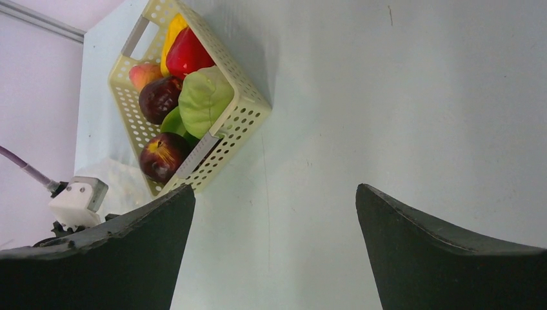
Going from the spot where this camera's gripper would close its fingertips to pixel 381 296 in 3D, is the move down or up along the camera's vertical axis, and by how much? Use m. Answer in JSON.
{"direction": "down", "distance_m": 0.041}

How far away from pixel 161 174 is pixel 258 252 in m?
0.171

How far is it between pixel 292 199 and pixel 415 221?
272 mm

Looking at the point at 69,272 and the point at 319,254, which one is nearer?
the point at 69,272

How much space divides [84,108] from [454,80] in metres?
0.887

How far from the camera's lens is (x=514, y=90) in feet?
0.792

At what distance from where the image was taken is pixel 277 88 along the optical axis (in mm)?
390

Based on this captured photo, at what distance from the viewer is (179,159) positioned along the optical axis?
0.380 meters

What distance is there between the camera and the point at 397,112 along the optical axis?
29.6 centimetres

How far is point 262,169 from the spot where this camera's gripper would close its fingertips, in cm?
24.3

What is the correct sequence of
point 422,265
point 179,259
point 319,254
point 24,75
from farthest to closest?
1. point 24,75
2. point 319,254
3. point 179,259
4. point 422,265

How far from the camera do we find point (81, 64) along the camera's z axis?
85.4 centimetres

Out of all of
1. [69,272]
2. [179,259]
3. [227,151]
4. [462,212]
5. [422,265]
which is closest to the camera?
[69,272]

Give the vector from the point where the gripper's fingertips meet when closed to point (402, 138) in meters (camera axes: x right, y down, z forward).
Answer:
(0.133, -0.036, 0.141)

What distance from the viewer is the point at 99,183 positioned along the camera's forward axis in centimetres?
36.6

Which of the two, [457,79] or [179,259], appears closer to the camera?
[179,259]

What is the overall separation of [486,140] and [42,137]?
3.194ft

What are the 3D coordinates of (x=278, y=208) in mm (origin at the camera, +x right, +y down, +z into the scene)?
(4, 69, 369)

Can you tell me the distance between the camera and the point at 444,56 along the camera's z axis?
0.275m

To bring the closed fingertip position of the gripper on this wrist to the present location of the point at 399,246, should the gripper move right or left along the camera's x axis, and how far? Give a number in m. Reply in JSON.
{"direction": "right", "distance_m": 0.044}

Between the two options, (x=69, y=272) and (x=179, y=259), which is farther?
(x=179, y=259)

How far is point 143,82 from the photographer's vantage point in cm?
49.7

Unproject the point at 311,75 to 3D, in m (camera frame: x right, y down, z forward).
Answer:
(0.047, -0.105, 0.361)

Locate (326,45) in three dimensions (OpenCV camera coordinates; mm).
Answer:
(64, -141, 354)

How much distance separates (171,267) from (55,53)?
972 millimetres

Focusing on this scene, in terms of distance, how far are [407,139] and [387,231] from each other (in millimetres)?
208

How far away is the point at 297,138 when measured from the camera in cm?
36.4
